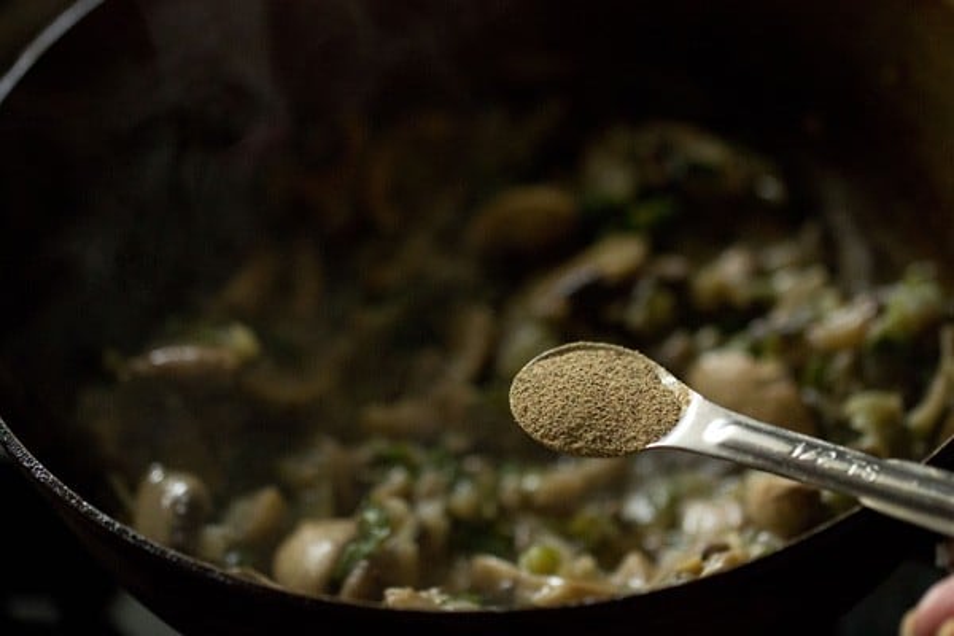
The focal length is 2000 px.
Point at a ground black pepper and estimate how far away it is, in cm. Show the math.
Position in the image: (595, 399)
Edge pixels: (511, 396), (687, 403)
Span in the image = √((687 − 511)² + (403 − 396)²) = 176 px
Physical span ≈ 2.9 cm
Depth = focal length × physical span ÷ span in the image = 2000 × 2.9 ÷ 176 = 33.0 cm
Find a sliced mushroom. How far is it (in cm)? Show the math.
Position in the image: (751, 388)
Edge pixels: (694, 363), (813, 418)
Span in the image = √((813 − 694)² + (418 − 363)²) = 131 px
Physical span ≈ 2.6 cm
Depth = focal length × physical span ÷ span in the image = 2000 × 2.6 ÷ 131 = 39.7 cm
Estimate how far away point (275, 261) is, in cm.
45.3
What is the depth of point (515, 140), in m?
0.470
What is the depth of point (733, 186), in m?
0.449
